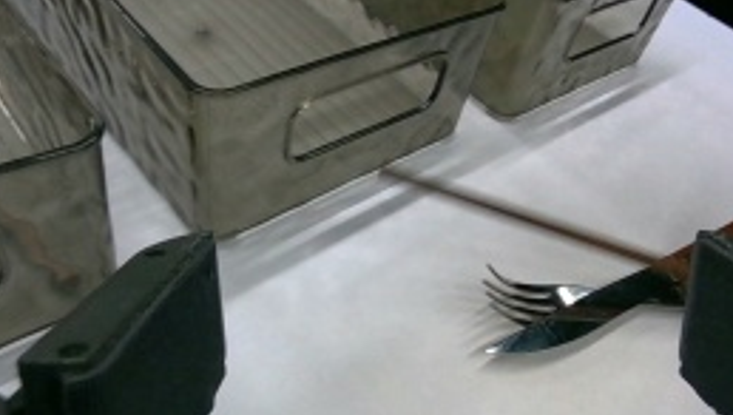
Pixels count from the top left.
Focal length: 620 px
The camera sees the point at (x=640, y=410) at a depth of 22.9 cm.
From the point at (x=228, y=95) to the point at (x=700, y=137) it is 30.1 cm.
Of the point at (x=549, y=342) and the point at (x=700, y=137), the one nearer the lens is the point at (x=549, y=342).
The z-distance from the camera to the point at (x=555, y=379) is 23.3 cm.
